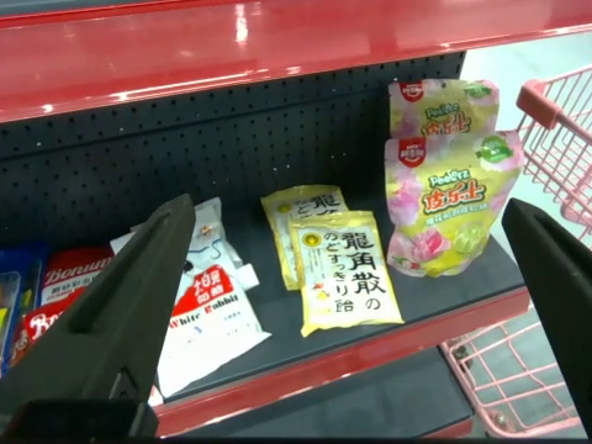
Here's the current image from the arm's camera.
Q: Work out how far point (221,259) is from the camera's viewpoint. (Unit: mm)
A: 540
Q: Between point (410,75) and point (52,40), which is further from where the shot was taken?
A: point (410,75)
Q: Can you tell how far point (215,317) is from the camera (mm)?
A: 501
Q: Please tell me the depth of point (534,57) as seen from the camera. (Unit: mm)
A: 2158
Q: How far is point (326,315) from where the picture was taken (mm)?
A: 511
Q: Point (419,236) is less than 250 mm from camera, true?
A: no
